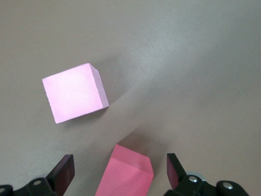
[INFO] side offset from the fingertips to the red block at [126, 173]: Right by 0.5 cm.
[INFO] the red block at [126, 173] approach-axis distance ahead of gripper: 3.0 cm.
